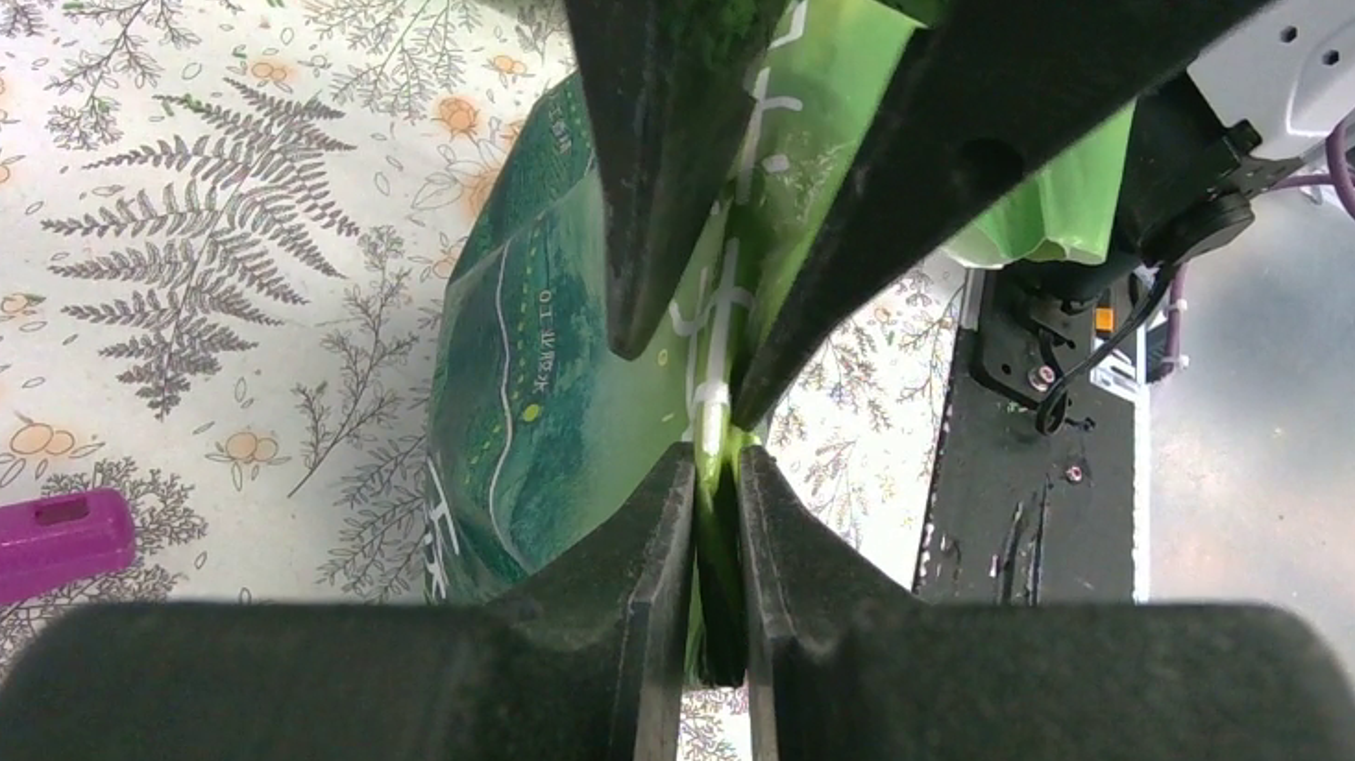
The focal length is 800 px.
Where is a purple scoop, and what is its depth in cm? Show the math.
Pixel: (21, 549)
Endpoints: (25, 503), (42, 592)
Apparent size = √((42 − 25)² + (592 − 503)²) = 91 px
True size ≈ 2.6 cm
Distance from the camera = focal length × true size / apparent size = 800 × 2.6 / 91 = 22.9 cm
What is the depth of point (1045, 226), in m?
0.186
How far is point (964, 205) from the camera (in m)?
0.094
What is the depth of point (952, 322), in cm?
44.0
